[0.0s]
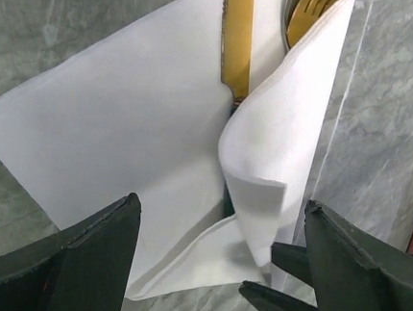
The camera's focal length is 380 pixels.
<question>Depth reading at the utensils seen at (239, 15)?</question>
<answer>7 in</answer>
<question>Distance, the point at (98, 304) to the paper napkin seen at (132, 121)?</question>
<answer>3 in</answer>
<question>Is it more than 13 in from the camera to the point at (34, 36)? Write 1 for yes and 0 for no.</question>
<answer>0</answer>
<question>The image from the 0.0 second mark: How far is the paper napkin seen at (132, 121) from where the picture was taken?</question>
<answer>7 in</answer>
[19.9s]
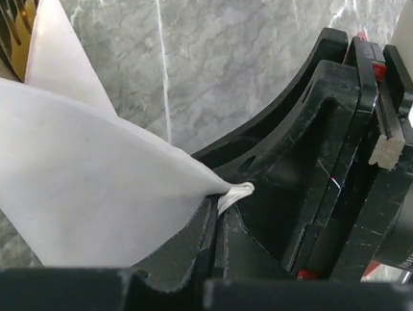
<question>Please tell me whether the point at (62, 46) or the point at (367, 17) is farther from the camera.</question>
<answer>the point at (367, 17)</answer>
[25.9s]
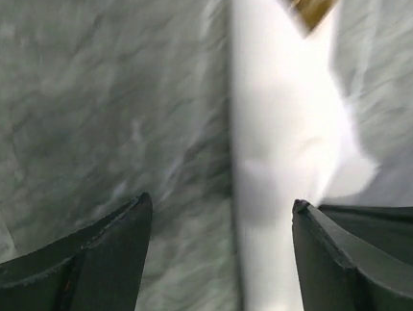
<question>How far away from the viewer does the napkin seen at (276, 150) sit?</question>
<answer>7 in</answer>
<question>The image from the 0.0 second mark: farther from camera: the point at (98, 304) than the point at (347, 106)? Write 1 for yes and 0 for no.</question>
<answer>0</answer>
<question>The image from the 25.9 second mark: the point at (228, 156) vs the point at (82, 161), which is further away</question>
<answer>the point at (228, 156)</answer>
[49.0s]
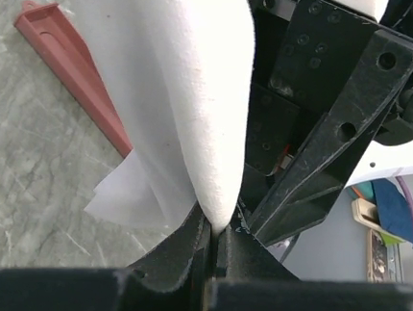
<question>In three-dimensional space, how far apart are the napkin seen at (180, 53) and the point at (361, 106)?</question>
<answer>4 in</answer>
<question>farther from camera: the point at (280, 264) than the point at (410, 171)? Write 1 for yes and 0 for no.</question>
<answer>0</answer>
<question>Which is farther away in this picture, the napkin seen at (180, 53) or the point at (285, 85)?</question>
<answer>the point at (285, 85)</answer>
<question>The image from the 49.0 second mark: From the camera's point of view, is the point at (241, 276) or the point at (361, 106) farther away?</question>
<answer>the point at (361, 106)</answer>
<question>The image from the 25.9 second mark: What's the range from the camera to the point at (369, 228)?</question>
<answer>7 in</answer>
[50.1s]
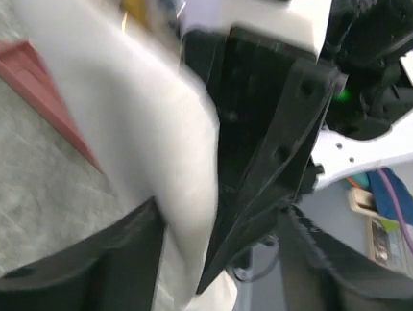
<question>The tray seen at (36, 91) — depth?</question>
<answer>17 in</answer>
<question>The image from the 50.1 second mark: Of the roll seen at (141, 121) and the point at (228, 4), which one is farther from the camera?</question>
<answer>the point at (228, 4)</answer>
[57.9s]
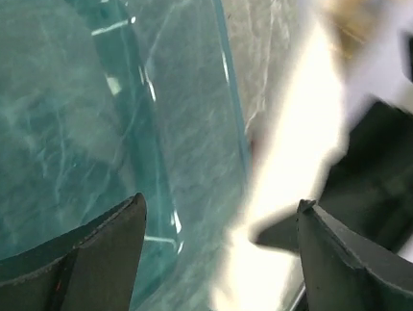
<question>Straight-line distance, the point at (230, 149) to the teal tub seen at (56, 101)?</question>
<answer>9 in</answer>
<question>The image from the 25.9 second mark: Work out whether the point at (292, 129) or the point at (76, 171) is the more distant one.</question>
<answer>the point at (292, 129)</answer>
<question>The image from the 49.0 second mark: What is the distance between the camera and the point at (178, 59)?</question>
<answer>3 in</answer>
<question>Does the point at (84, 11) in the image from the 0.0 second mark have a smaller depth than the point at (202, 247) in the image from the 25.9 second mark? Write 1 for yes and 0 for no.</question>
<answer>1</answer>
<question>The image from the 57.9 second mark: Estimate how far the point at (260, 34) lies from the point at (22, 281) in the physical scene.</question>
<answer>21 in</answer>
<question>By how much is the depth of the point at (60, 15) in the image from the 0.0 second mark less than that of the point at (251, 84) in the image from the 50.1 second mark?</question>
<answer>2 in</answer>
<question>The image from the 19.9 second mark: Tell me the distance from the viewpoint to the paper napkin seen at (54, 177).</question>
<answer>6 in</answer>
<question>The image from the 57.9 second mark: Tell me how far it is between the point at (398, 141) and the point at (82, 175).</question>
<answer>10 in</answer>
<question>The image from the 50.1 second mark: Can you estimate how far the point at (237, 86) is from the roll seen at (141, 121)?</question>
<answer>4 in</answer>
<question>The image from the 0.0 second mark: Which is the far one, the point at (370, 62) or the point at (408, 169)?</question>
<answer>the point at (408, 169)</answer>
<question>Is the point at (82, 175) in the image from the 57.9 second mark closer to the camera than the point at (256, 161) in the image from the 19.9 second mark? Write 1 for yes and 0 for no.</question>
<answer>0</answer>
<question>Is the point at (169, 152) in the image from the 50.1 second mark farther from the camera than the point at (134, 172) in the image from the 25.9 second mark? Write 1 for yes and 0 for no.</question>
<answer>0</answer>
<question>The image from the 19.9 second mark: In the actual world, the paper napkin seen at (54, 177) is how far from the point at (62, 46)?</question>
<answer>2 in</answer>
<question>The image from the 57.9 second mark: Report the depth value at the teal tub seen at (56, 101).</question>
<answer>12 in</answer>
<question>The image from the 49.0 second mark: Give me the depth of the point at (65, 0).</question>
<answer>18 in</answer>
